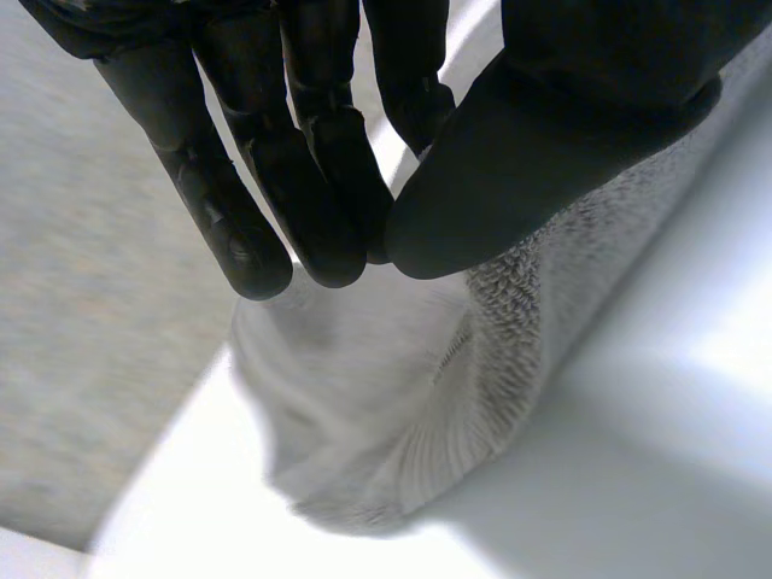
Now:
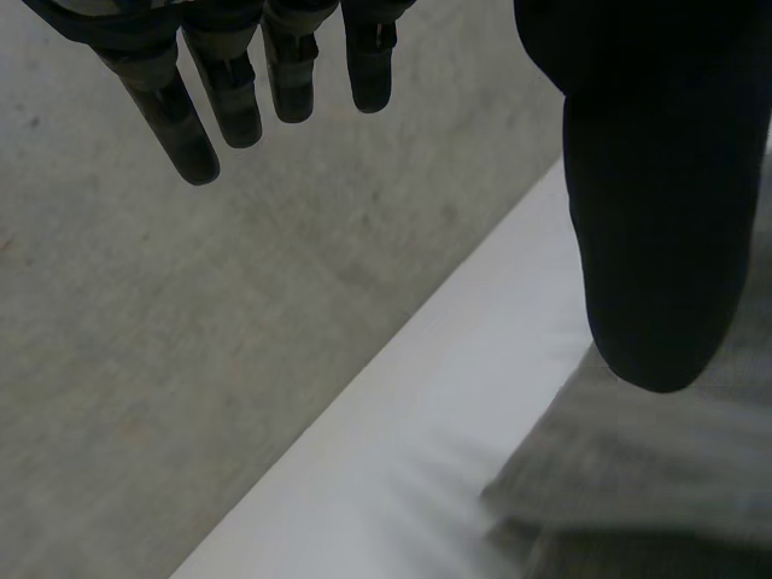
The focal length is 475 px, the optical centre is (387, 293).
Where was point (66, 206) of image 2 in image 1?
out of view
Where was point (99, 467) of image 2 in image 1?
[72, 340]
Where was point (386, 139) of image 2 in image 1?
out of view
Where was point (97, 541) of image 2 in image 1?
[89, 407]
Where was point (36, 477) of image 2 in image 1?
[10, 356]
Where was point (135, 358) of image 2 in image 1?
[80, 230]
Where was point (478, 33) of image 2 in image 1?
out of view
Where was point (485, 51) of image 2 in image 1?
out of view
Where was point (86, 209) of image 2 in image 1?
out of view
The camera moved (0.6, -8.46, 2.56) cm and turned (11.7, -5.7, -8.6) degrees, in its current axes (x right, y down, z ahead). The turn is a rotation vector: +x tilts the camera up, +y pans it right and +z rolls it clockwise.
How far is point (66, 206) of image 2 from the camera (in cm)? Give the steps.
Same point in image 1: out of view, so can't triangulate
Estimated depth ≈ 54.4 cm
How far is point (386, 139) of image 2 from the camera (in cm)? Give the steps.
Same point in image 1: out of view, so can't triangulate
Estimated depth ≈ 70.3 cm
